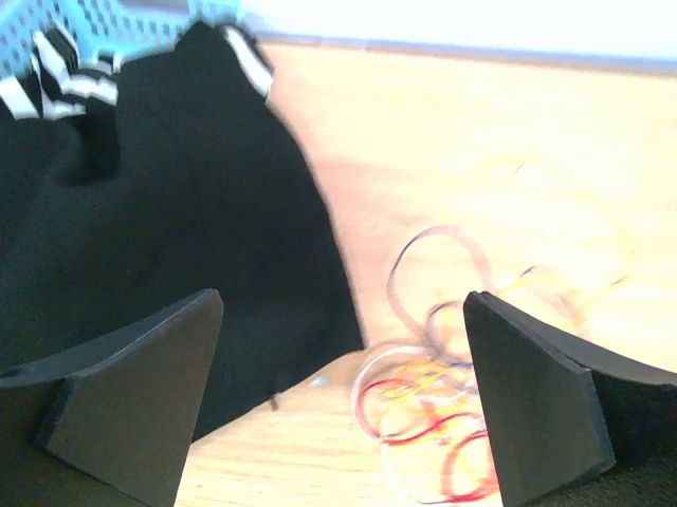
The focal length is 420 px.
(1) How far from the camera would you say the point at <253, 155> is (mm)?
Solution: ~322 millimetres
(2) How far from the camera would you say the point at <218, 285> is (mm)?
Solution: ~300 millimetres
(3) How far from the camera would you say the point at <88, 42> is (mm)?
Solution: ~458 millimetres
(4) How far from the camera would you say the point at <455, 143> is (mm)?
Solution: ~427 millimetres
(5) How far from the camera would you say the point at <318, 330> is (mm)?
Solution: ~311 millimetres
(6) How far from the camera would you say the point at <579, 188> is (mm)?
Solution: ~406 millimetres
